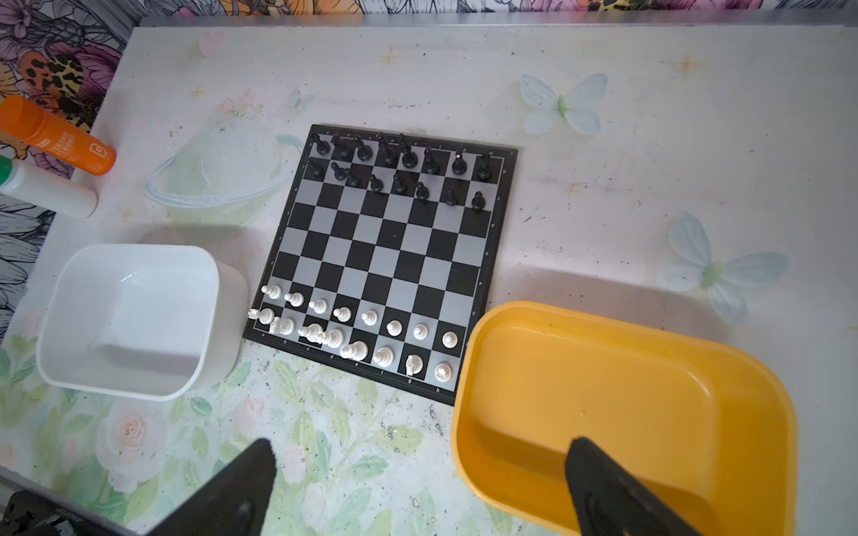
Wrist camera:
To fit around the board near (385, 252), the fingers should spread 28 centimetres.
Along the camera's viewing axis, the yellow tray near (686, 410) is 29 centimetres out.
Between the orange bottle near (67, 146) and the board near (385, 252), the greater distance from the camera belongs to the orange bottle.
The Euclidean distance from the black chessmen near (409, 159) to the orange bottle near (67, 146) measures 52 centimetres.
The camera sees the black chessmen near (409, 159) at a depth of 37 centimetres.
